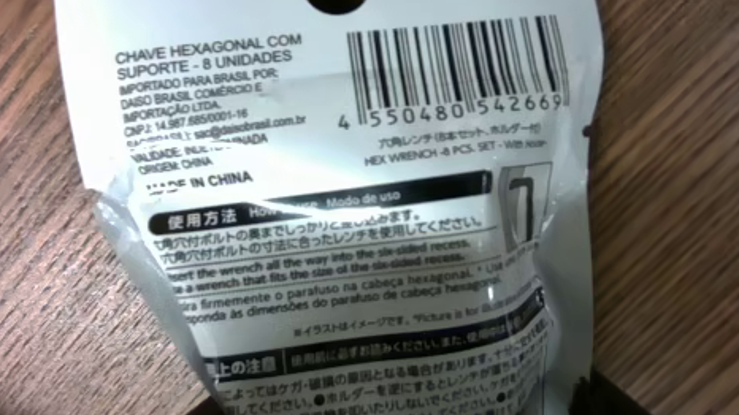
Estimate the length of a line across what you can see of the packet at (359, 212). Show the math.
Physical size ~ 7.3 cm
Edge pixels: (97, 212), (585, 212)
Apparent size = 585 - 97 = 488 px
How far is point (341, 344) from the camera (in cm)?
7.1
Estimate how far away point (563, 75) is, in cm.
7.8
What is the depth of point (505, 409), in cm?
7.5
